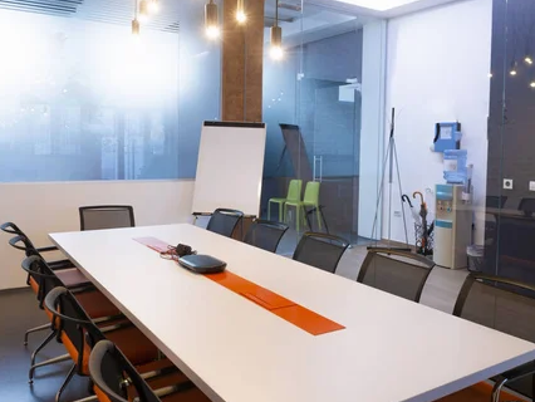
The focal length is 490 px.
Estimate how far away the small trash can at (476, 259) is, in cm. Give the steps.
Edges: (475, 244), (475, 271)
True span ≈ 33.8 cm
Span in pixels = 271 - 244 = 27 px
Depth = focal length × true span / span in pixels = 490 × 33.8 / 27 = 613.4 cm
